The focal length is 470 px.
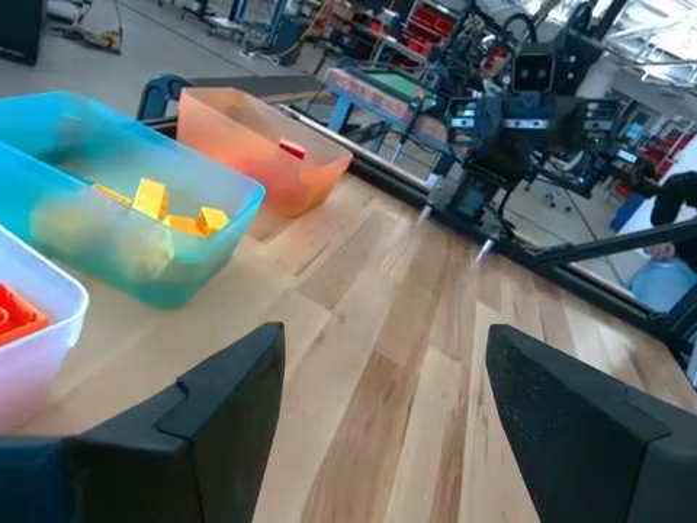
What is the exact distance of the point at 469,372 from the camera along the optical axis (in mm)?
415

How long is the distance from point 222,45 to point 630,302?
5.86 metres

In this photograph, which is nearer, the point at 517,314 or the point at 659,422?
the point at 659,422

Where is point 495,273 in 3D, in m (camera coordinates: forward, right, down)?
(0.649, 0.204, 0.017)

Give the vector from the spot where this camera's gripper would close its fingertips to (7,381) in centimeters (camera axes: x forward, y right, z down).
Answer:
(7.6, -14.6, 2.8)

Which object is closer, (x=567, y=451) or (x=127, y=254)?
(x=567, y=451)

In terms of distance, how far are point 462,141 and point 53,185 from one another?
51.9cm

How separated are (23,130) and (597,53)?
1.929ft

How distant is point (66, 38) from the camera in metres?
3.62

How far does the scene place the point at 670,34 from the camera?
342.1 cm

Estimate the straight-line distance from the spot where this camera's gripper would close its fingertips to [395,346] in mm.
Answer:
298

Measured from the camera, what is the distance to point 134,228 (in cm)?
28.7

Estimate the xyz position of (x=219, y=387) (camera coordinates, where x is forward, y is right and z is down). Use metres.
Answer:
(0.073, -0.020, 0.019)

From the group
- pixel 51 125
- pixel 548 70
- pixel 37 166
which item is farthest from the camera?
pixel 548 70

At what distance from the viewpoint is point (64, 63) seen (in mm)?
3188

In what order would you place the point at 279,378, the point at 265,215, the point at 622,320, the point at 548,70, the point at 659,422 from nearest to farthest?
the point at 659,422
the point at 279,378
the point at 265,215
the point at 548,70
the point at 622,320

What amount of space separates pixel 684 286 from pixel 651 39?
3.67 m

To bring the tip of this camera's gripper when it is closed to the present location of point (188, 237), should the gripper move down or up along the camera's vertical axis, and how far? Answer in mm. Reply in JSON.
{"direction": "up", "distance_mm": 35}

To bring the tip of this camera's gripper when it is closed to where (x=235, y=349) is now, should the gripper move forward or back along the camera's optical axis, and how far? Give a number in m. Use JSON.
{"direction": "back", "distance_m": 0.021}

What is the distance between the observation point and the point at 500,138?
1.945ft

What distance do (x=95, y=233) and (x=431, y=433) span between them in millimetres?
261

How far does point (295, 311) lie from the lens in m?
0.38

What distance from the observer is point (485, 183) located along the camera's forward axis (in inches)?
27.67

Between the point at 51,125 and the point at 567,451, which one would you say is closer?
the point at 567,451

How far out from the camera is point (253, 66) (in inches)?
210.71

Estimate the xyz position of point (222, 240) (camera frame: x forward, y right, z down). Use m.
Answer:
(0.316, -0.084, -0.014)

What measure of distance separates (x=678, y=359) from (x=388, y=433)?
0.59 m
